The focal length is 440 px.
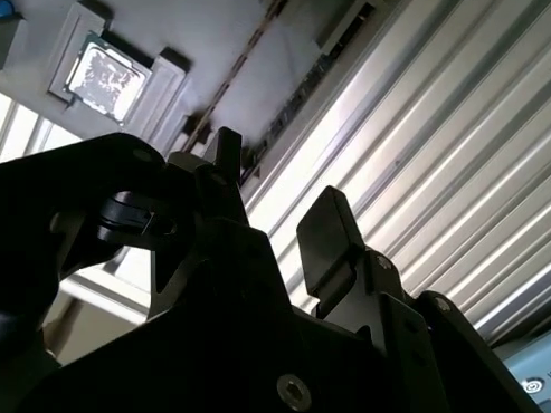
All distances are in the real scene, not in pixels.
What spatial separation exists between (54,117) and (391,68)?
195 millimetres

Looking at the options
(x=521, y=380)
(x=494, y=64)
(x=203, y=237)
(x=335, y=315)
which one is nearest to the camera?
(x=203, y=237)

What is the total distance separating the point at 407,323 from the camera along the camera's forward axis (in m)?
0.093

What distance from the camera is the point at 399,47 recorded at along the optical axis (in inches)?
9.45

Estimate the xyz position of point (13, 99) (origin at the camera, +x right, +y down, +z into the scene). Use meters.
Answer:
(-0.151, -0.062, 0.246)

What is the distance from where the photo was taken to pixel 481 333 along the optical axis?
0.351 m

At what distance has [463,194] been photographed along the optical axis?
11.30 inches

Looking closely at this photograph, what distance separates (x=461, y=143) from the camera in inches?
10.59

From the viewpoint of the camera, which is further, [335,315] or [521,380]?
[521,380]

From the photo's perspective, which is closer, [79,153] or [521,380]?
[79,153]

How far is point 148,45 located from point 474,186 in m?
0.214

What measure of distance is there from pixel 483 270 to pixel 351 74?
0.174m

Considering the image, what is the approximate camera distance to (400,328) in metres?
0.090

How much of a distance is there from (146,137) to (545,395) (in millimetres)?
328

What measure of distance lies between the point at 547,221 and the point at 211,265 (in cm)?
28.6

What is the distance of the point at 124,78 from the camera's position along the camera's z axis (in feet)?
0.749

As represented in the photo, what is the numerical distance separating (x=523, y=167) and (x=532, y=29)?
0.083 meters

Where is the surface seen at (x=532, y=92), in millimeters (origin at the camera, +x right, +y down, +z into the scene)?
(146, -65, 254)

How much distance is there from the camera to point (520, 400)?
88mm

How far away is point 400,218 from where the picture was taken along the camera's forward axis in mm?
296

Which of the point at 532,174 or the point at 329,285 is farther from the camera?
the point at 532,174

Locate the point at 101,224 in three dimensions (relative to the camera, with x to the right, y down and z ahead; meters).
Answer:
(-0.038, 0.004, 0.094)

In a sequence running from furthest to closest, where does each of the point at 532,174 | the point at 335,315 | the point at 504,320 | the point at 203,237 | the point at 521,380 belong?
the point at 504,320 > the point at 521,380 > the point at 532,174 > the point at 335,315 > the point at 203,237
